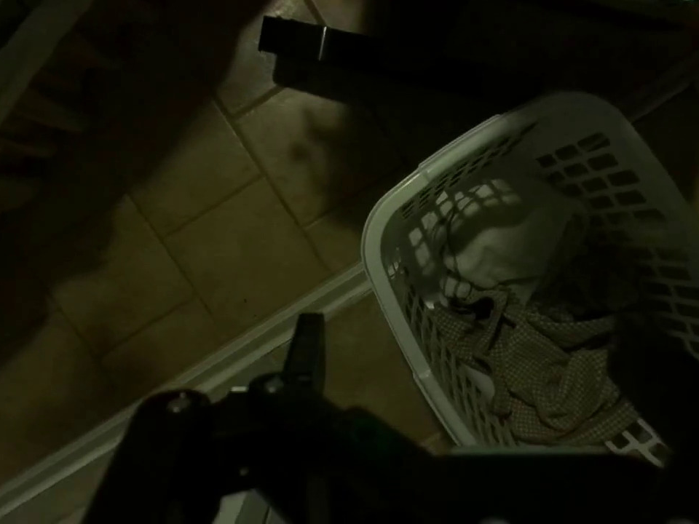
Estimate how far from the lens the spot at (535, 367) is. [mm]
928 mm
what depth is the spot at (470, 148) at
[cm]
69.8 cm
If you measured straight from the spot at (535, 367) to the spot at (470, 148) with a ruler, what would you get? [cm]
44.0 cm
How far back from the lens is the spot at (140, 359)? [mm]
1481 mm
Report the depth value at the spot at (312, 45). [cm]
124.8 cm
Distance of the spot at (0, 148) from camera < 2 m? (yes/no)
yes
